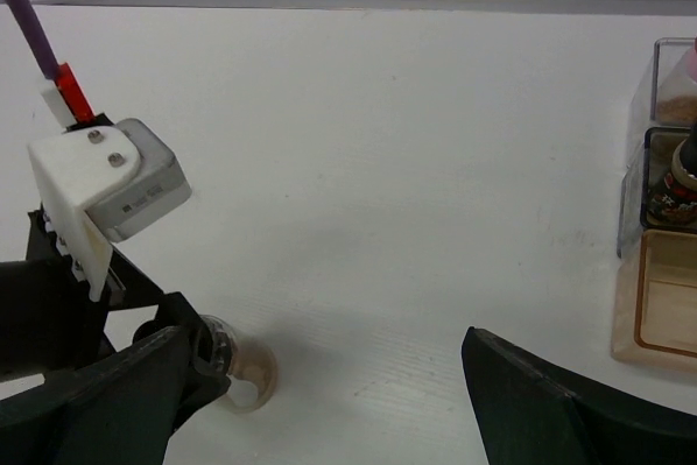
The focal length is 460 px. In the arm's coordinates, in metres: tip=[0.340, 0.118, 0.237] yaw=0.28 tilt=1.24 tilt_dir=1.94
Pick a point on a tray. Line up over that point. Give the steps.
Tray: at (667, 305)
Spot straight below the gripper: (399, 402)
Offset right in the picture ~ 0.201 m
Offset up in the picture ~ 0.063 m
Picture right, in the arm's axes = (cos(yaw), sin(yaw)) = (cos(0.28), sin(0.28)) = (0.961, 0.276)
Picture up, in the arm's axes = (-sin(yaw), cos(yaw)) = (-0.276, 0.961)
Move = offset right * picture right + offset up * picture up = 0.201 * (0.961, 0.276) + 0.063 * (-0.276, 0.961) = (0.176, 0.116) m
New position = tip + move = (0.340, 0.118) + (0.176, 0.116) = (0.516, 0.234) m
Length of the move = sqrt(0.176**2 + 0.116**2) = 0.211 m
Lined up to begin with (within 0.02 m)? 0.211 >= 0.02, so no
